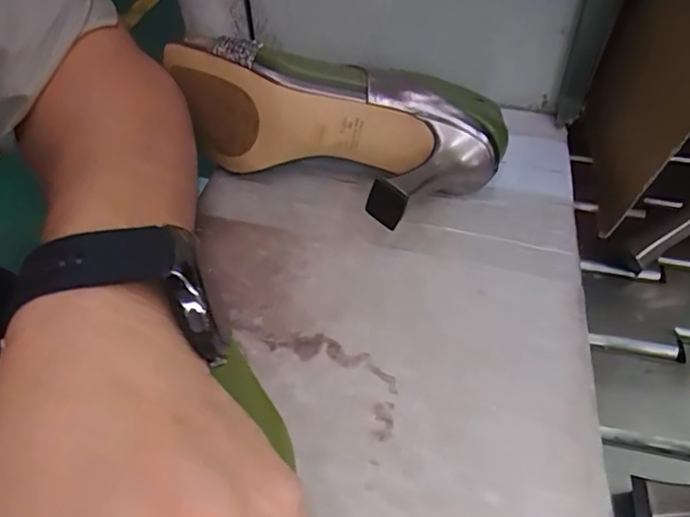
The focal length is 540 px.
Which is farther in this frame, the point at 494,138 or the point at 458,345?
the point at 494,138

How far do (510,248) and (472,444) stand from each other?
0.128m

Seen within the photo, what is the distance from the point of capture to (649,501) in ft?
0.867

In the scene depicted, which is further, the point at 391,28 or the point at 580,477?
the point at 391,28

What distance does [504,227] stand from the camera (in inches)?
13.46

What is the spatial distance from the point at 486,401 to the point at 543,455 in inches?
1.32

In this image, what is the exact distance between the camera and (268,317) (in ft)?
0.980

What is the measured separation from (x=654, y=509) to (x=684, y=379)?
0.100m

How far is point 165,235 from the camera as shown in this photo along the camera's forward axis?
18.5 centimetres

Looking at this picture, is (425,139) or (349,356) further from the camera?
(425,139)

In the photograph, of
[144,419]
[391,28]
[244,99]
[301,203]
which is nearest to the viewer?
[144,419]

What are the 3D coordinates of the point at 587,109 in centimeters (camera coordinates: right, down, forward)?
(20.1, -12.4, 45.0)

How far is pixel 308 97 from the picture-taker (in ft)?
1.032

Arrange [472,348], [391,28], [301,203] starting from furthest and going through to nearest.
[391,28] → [301,203] → [472,348]

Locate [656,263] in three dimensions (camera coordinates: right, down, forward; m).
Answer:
(0.219, 0.004, 0.384)

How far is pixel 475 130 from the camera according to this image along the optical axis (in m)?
0.326

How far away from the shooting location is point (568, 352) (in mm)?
278

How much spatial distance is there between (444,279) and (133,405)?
200 millimetres

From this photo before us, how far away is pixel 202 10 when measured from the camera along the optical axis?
0.399m

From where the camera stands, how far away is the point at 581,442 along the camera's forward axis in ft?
0.818

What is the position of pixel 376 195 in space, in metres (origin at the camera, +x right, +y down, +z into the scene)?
(0.017, -0.034, 0.292)

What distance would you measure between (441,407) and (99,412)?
6.44 inches

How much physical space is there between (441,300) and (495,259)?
0.146 ft
